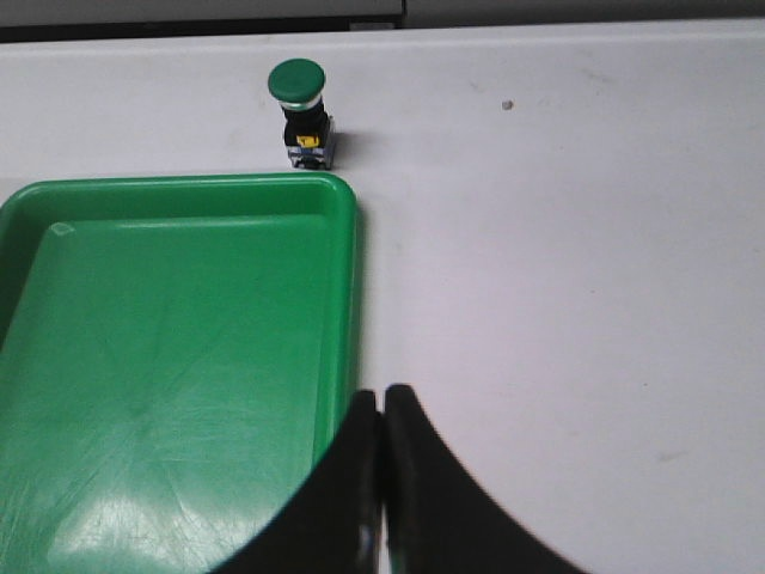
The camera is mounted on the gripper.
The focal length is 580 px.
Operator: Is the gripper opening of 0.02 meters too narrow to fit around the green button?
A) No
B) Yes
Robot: B) Yes
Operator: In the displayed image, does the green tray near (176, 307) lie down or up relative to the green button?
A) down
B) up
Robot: A) down
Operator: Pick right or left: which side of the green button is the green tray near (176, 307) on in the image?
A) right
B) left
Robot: B) left
